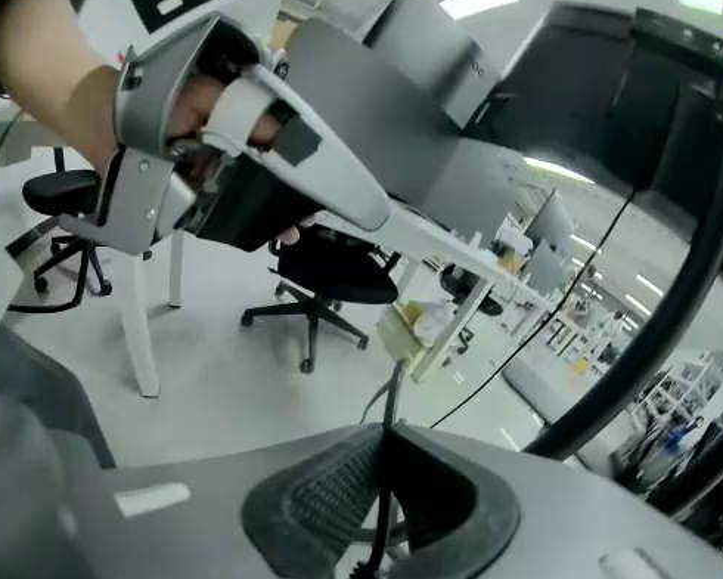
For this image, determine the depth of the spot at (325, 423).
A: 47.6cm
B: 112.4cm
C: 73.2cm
C
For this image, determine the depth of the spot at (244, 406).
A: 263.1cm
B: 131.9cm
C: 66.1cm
C
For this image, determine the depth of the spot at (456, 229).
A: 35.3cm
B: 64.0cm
B
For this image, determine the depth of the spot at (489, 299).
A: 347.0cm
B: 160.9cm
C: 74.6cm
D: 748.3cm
B
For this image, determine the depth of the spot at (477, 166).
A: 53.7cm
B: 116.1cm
A
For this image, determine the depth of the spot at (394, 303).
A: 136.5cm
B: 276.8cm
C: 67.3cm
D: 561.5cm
A
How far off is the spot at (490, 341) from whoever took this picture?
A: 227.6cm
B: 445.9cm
A
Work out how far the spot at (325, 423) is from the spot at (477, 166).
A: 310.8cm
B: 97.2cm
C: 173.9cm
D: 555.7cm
B
